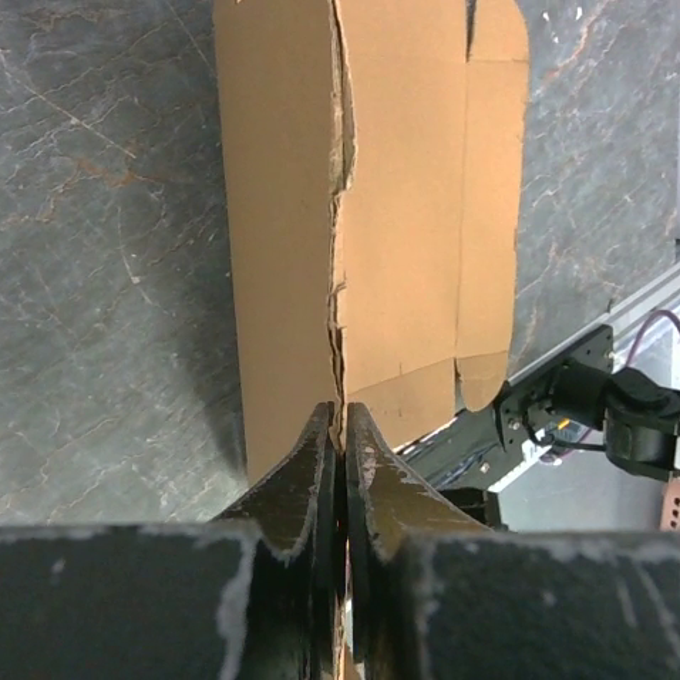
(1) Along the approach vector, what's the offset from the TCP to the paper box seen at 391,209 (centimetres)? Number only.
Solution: 22.5
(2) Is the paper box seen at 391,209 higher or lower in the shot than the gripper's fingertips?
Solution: higher
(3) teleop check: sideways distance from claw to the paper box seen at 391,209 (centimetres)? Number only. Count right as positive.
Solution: +3.6
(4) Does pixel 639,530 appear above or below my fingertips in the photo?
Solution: below
